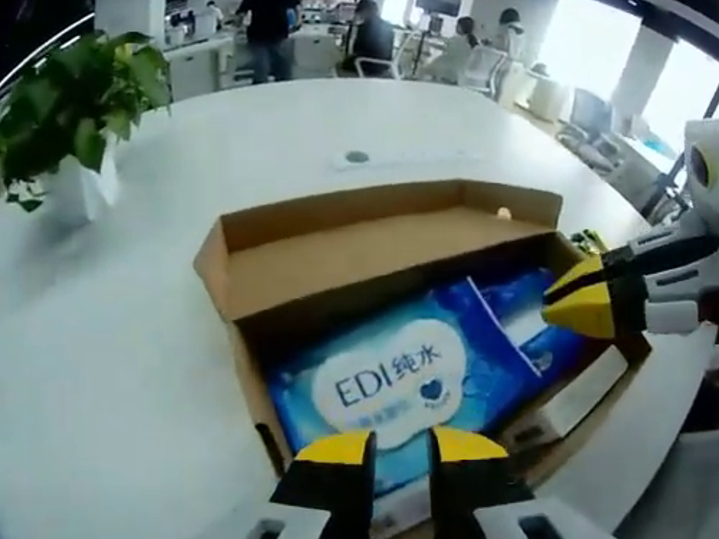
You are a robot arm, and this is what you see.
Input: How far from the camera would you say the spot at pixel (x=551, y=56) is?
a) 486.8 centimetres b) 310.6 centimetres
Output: b
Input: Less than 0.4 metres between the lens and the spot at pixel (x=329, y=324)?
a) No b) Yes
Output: b
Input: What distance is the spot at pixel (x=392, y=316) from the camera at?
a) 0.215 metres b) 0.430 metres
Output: a
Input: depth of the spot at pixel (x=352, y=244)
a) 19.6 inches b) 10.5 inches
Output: b
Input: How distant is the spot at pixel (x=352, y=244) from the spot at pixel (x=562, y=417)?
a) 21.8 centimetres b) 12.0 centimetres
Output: a
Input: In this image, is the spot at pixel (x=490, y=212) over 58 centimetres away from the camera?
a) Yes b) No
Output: b
